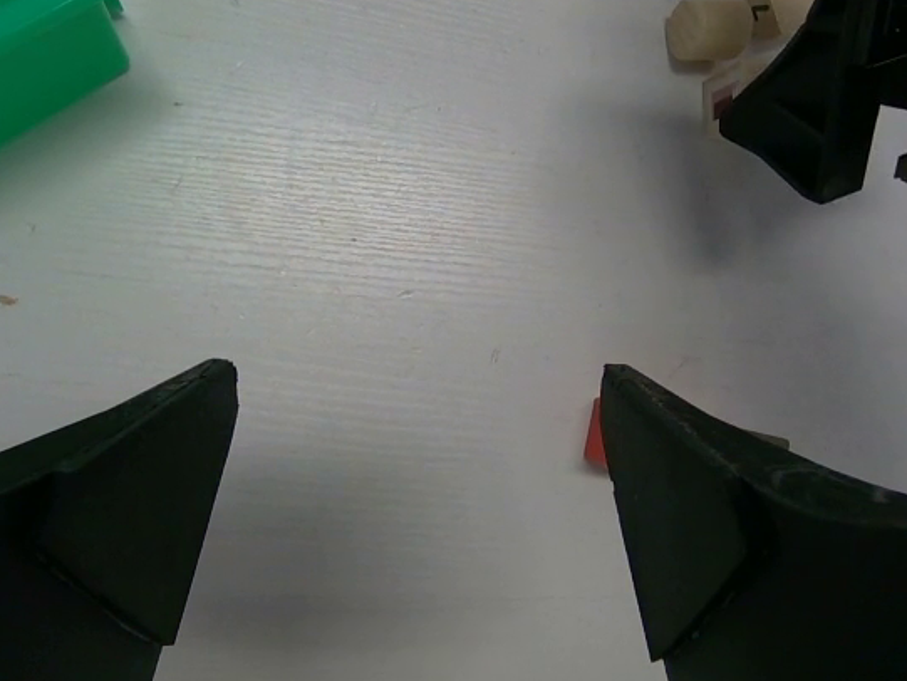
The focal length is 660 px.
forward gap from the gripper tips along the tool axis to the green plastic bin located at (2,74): 10.7 cm
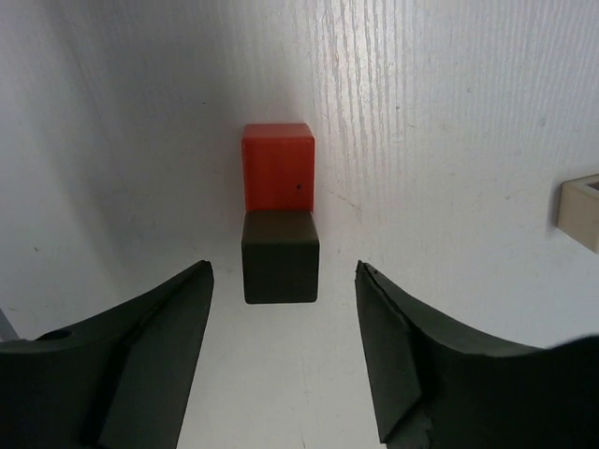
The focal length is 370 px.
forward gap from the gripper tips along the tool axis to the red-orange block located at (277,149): 3.7 cm
